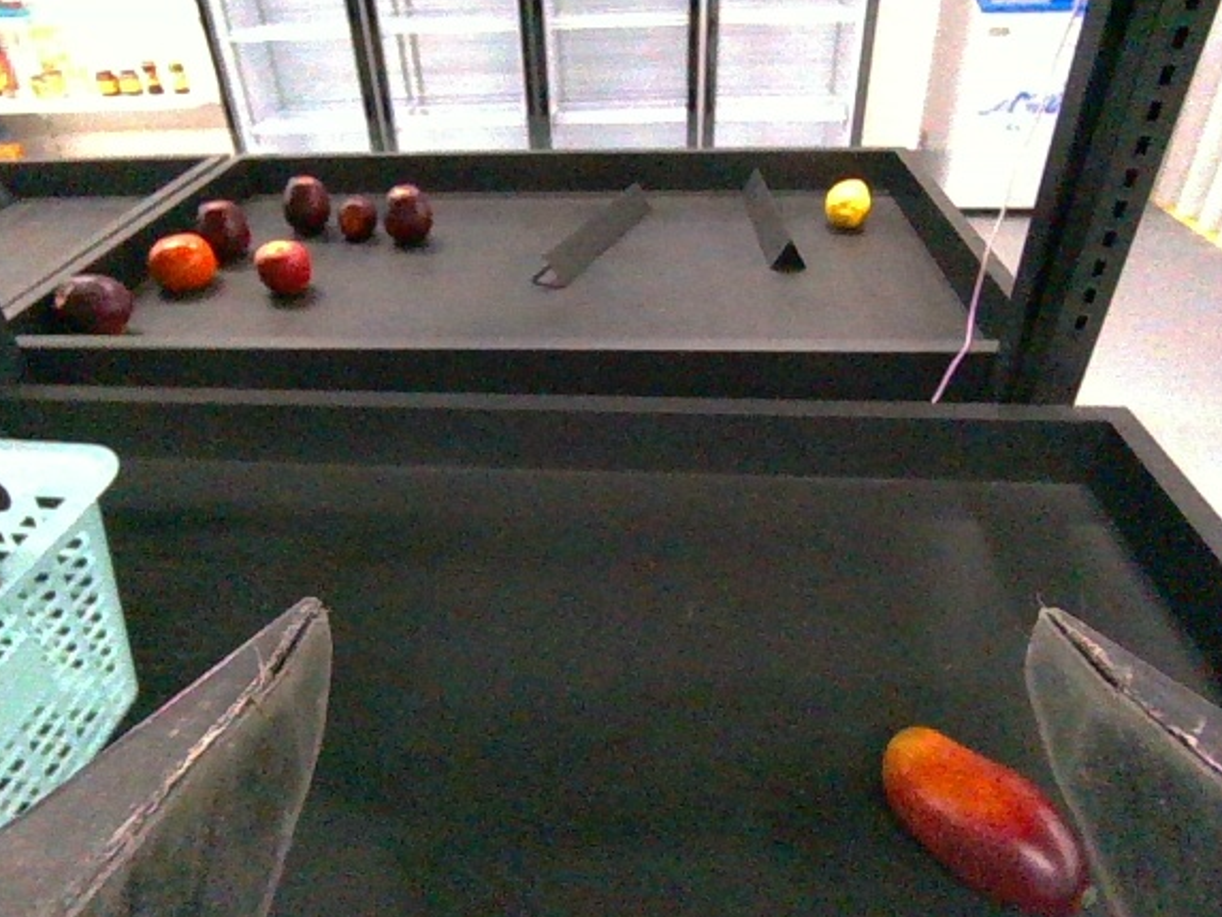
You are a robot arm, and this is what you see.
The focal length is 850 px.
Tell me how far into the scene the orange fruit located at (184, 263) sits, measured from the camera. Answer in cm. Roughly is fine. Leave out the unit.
119
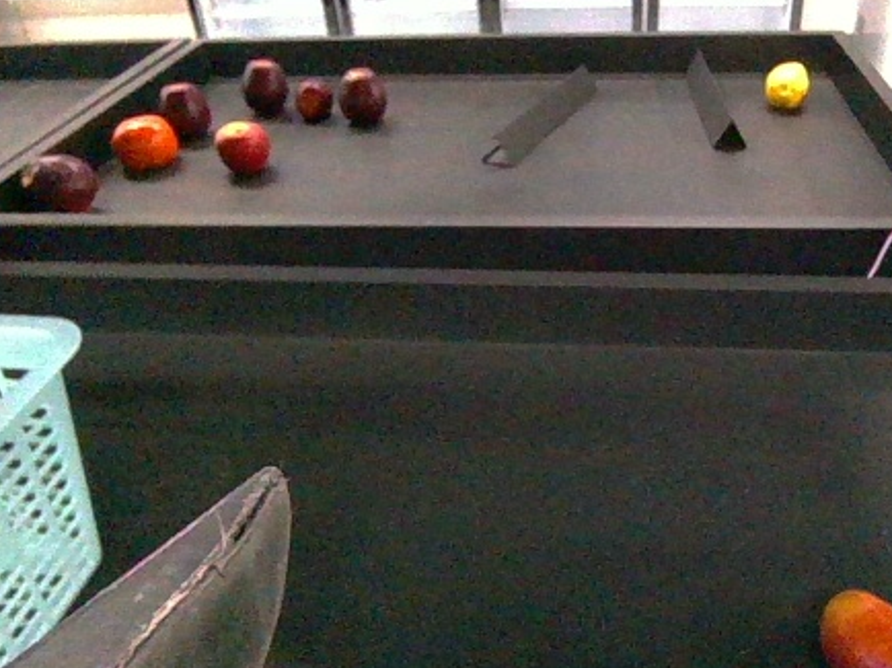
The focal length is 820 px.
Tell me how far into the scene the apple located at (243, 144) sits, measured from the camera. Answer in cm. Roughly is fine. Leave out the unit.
115
